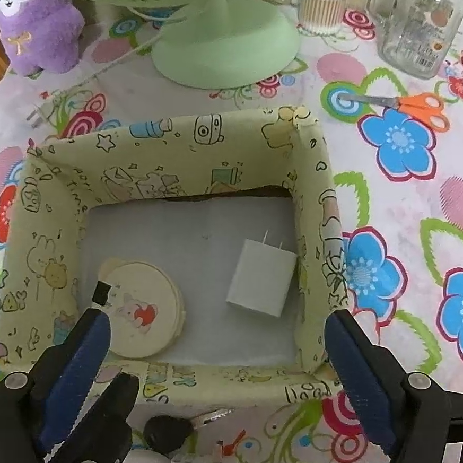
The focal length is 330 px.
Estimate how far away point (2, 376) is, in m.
0.247
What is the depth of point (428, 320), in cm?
21.8
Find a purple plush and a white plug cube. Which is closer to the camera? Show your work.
Purple plush: pixel (40, 26), depth ≈ 30.6 cm
White plug cube: pixel (264, 272), depth ≈ 21.9 cm
Compare the depths: 21.9 < 30.6
Answer: white plug cube
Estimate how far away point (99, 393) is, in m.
0.140
